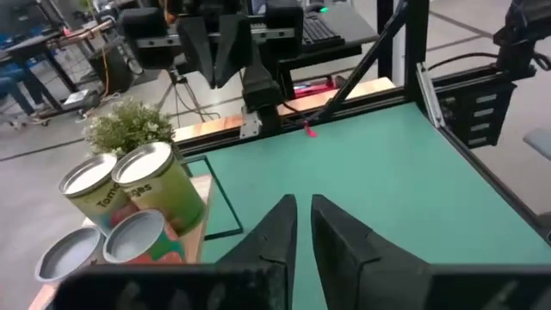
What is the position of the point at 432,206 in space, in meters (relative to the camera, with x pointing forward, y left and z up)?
(0.457, -0.255, -0.080)

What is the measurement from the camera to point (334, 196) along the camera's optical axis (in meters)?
0.521

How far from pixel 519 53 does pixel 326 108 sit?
0.452m

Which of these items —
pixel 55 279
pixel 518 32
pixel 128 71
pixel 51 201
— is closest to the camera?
pixel 55 279

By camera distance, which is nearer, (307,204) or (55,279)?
(55,279)

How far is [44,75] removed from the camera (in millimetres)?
3956

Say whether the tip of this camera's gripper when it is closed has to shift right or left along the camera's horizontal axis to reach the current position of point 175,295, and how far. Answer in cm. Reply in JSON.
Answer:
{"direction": "left", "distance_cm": 2.4}

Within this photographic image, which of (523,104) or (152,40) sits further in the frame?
(523,104)

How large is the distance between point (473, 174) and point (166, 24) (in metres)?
0.529

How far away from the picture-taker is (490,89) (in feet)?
2.197

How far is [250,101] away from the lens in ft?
2.147

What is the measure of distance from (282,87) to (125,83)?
393.9 cm

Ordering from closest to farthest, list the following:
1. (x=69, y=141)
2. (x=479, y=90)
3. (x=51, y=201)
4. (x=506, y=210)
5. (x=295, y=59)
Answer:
1. (x=506, y=210)
2. (x=479, y=90)
3. (x=295, y=59)
4. (x=51, y=201)
5. (x=69, y=141)

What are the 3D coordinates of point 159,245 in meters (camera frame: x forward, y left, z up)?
(0.271, 0.116, -0.086)

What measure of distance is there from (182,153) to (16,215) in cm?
238.7

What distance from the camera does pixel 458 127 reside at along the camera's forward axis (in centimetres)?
73.0

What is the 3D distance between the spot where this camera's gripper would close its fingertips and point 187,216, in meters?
0.256

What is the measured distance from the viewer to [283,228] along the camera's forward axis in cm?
7.5

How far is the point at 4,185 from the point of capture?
2.664 meters

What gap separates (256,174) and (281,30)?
14.64 inches

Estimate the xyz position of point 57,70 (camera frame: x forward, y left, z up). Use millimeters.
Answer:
(3789, 3031, 1202)

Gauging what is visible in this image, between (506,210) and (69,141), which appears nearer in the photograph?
(506,210)

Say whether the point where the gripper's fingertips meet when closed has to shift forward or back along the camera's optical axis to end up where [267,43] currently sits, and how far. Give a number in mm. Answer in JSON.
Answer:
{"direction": "forward", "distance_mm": 201}

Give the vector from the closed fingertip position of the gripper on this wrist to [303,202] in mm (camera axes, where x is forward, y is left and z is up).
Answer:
(420, -38, -66)

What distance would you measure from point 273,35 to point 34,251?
7.579 feet

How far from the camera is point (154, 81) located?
3.994 meters

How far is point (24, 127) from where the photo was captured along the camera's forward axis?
381.2 centimetres
